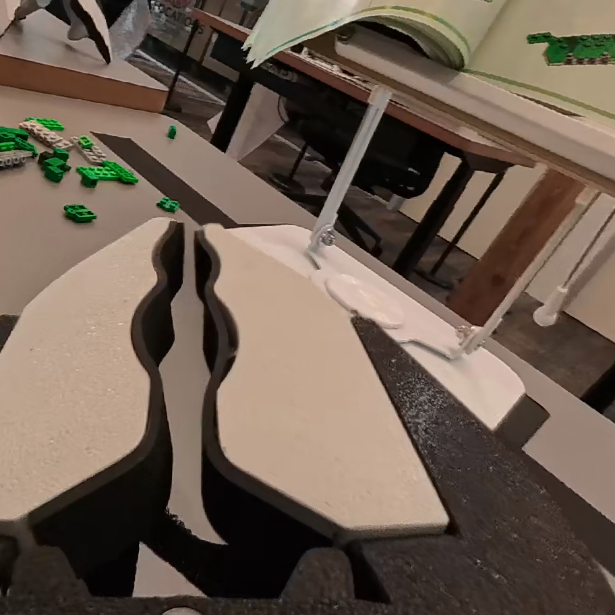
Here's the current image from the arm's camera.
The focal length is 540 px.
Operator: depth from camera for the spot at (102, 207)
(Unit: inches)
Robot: 14.3 in.
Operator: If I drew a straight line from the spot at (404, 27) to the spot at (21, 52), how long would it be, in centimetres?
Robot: 41.0 cm.
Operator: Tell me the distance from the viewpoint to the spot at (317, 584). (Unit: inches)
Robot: 2.4 in.
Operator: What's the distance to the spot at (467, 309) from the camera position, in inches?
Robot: 99.3 in.
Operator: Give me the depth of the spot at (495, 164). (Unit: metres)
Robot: 1.932 m.
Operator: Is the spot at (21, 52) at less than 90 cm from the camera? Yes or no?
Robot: Yes.
